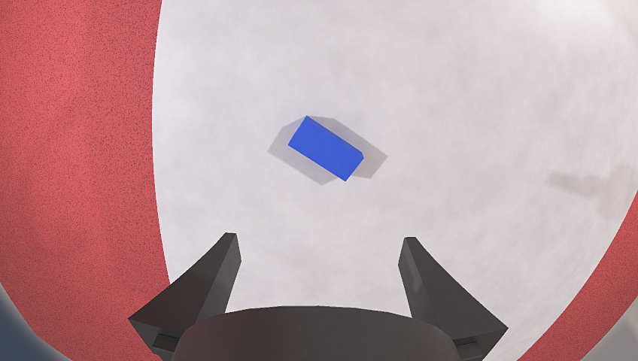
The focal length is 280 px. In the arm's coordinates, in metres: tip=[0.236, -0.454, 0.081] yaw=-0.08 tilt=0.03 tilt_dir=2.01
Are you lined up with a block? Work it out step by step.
Block: pixel (326, 149)
Where the gripper would land: (324, 140)
Gap right in the picture ≈ 0.002 m
Gap up in the picture ≈ -0.010 m
Picture right, in the arm's axes = (cos(yaw), sin(yaw)) = (cos(-0.08), sin(-0.08)) = (0.997, -0.080)
Picture up, in the arm's axes = (-sin(yaw), cos(yaw)) = (0.080, 0.997)
Move = gap right × picture right + gap up × picture up = 0.002 × (0.997, -0.080) + (-0.010) × (0.080, 0.997) = (0.001, -0.010) m
Target = tip + move = (0.236, -0.454) + (0.001, -0.010) = (0.237, -0.464) m
Distance to move = √(0.001² + (-0.010)²) = 0.010 m
Lined up (within 0.02 m)? 0.010 < 0.02, so yes
